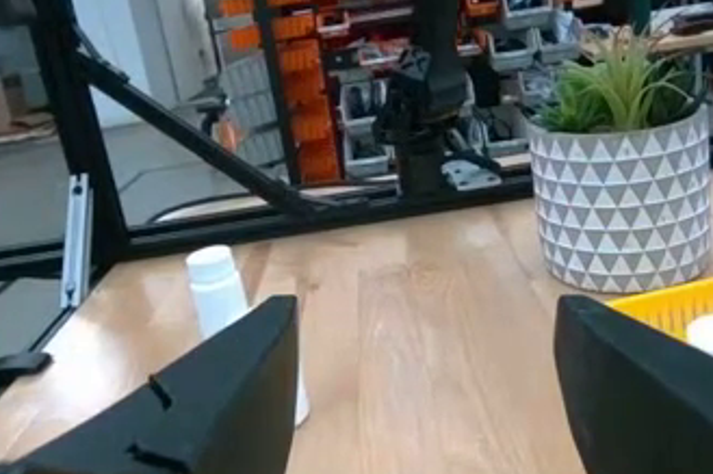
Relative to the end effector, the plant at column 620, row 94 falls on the right.
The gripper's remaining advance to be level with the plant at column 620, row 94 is 40.1 cm.
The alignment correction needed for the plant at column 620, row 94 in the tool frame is 17.5 cm to the right and 4.8 cm down.
